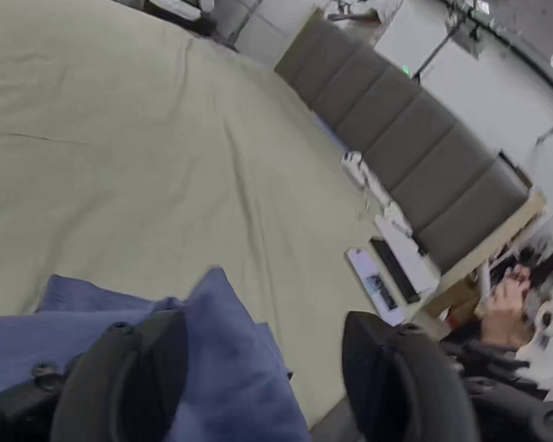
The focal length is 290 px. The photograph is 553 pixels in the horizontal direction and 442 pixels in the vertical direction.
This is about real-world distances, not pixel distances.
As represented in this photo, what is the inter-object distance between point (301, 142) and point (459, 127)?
488mm

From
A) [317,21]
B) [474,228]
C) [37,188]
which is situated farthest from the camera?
[317,21]

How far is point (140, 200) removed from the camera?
277 millimetres

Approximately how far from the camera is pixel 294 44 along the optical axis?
1082 millimetres

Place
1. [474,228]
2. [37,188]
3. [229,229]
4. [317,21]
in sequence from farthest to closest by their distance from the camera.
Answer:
[317,21]
[474,228]
[229,229]
[37,188]

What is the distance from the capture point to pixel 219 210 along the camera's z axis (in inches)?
13.78

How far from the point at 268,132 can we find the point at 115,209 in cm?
45.2

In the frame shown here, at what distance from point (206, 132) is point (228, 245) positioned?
231mm

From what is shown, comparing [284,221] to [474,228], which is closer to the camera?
[284,221]

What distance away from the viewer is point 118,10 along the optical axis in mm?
634

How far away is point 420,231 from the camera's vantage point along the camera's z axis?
0.815 meters

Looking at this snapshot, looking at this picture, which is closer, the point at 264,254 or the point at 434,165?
the point at 264,254

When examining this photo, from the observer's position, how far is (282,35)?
246.3 cm

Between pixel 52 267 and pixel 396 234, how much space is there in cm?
72.1

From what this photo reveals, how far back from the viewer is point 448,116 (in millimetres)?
739

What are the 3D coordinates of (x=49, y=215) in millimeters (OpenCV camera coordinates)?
(-192, 1, 195)

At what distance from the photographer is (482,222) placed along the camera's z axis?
2.287ft

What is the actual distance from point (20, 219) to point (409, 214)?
908 mm

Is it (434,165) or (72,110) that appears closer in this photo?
(72,110)

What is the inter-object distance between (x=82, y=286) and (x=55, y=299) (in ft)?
0.080

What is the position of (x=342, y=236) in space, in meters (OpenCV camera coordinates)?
(0.121, 0.029, 0.524)

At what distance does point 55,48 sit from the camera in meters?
0.323

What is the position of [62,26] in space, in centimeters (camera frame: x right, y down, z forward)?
(-43.2, -37.9, 37.7)
